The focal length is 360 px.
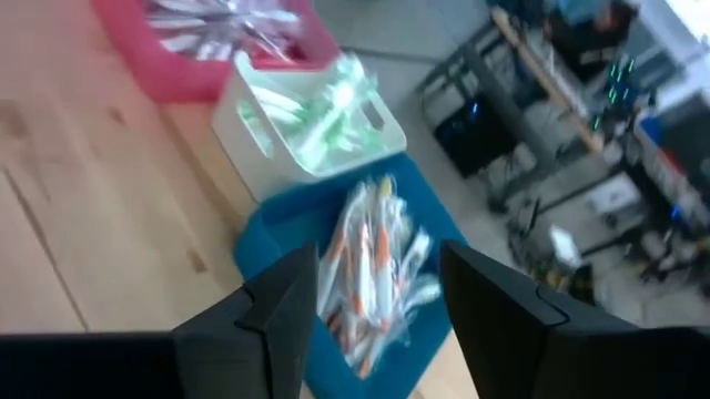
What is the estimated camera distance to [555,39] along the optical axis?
268.2 cm

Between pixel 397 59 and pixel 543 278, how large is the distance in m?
2.135

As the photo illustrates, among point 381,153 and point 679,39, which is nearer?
point 381,153

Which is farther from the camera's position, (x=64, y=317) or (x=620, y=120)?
(x=620, y=120)

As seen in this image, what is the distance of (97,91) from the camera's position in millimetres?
306

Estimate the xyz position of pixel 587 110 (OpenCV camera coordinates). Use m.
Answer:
(1.617, -0.606, 2.478)

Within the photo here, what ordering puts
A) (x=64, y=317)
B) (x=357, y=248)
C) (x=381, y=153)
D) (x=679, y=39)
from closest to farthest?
(x=64, y=317) → (x=357, y=248) → (x=381, y=153) → (x=679, y=39)

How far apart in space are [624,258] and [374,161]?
143.12 inches

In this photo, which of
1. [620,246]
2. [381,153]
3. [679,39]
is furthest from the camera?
[620,246]

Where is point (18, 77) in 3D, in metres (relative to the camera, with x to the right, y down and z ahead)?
(-0.253, -0.091, 0.271)

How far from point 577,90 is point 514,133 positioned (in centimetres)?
56.1

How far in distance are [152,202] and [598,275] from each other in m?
3.503

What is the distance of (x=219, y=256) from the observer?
0.997ft

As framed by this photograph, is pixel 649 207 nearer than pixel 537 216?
Yes

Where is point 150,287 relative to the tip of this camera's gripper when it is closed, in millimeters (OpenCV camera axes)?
(-156, 46, 149)

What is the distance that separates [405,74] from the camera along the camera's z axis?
3083 mm

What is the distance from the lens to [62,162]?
262mm

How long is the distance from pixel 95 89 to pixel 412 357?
359 millimetres

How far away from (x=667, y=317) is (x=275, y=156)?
4.433 metres

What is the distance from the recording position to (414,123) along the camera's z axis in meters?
2.744

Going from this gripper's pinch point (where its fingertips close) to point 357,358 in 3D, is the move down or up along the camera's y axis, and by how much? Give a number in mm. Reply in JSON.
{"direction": "down", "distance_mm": 115}

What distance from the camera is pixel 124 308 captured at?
24.1 cm

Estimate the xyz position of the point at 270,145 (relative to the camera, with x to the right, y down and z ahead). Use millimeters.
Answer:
(-72, -46, 316)

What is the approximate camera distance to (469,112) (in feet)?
8.702

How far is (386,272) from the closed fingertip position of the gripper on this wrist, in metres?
0.247

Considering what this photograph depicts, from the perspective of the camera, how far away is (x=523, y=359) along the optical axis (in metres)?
0.066

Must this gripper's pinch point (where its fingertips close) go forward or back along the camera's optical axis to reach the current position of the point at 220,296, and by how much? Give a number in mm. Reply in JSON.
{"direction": "forward", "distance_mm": 178}
